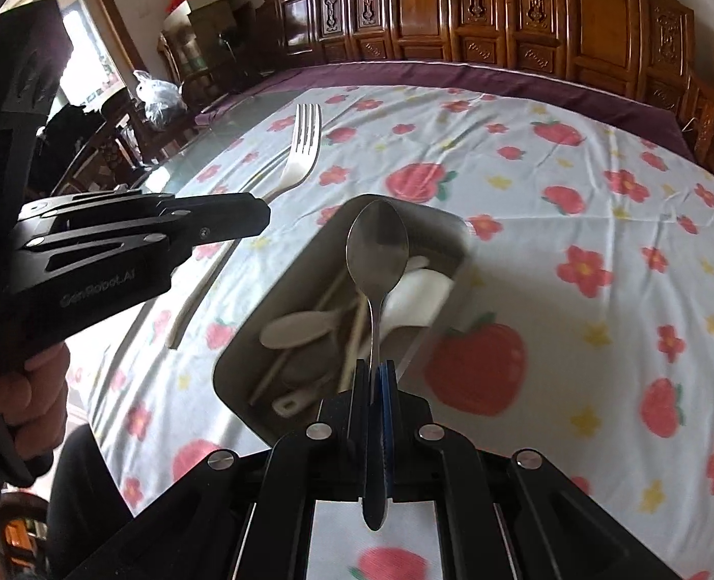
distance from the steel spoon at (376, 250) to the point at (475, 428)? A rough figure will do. About 14 cm.
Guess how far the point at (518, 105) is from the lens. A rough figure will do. About 42 cm.
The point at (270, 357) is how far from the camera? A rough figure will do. About 25 cm.
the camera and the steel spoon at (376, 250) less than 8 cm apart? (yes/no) No.
